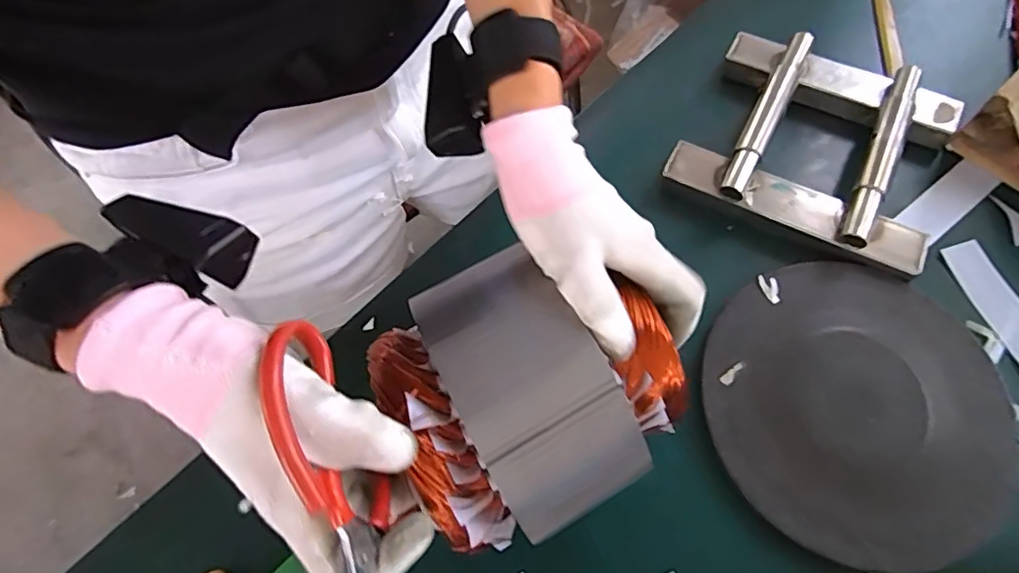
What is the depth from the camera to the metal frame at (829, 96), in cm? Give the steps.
Edge pixels: (664, 164), (927, 251)
True size across the line of sight ≈ 22.9 cm
Size in pixels = √((927 - 664)² + (251 - 164)²) = 277 px
Focal length ≈ 570 px
Distance = focal length × true size / size in pixels = 570 × 22.9 / 277 = 47.1 cm
